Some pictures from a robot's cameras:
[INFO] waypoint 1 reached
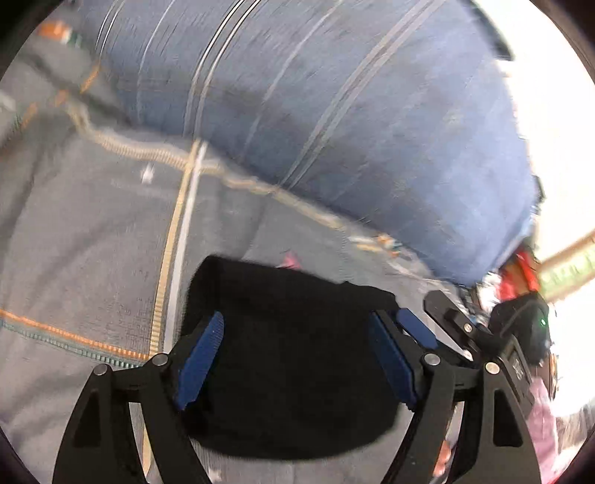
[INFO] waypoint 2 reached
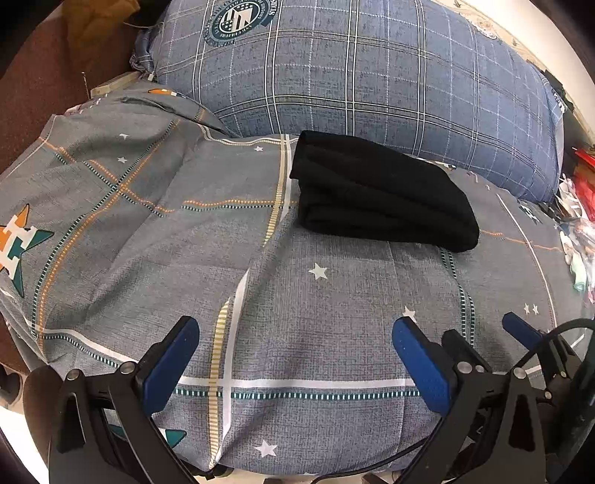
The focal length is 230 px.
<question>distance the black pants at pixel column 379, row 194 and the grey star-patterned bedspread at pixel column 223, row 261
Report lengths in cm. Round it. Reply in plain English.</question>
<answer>~16 centimetres</answer>
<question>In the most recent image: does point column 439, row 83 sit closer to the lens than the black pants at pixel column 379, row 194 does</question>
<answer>no</answer>
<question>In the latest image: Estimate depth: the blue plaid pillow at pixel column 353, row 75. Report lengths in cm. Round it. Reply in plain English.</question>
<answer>34 centimetres from the camera.</answer>
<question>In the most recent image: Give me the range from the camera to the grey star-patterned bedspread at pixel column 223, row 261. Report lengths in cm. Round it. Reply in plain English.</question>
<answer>Around 21 centimetres.</answer>
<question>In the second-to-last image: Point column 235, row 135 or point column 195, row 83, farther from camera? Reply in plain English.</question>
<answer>That would be point column 235, row 135.</answer>
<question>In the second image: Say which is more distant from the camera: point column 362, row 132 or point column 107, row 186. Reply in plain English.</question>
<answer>Probably point column 362, row 132.</answer>
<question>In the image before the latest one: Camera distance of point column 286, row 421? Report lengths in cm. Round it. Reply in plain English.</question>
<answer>Looks like 12 centimetres.</answer>
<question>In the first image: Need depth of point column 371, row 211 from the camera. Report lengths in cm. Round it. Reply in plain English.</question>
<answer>Maybe 38 centimetres.</answer>
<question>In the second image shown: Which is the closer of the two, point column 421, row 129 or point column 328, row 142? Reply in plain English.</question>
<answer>Point column 328, row 142, by the look of it.</answer>
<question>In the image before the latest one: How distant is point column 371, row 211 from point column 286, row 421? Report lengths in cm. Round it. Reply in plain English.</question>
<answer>That's roughly 34 centimetres.</answer>
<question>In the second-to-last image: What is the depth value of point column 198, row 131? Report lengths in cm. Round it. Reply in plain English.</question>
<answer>Estimated at 24 centimetres.</answer>
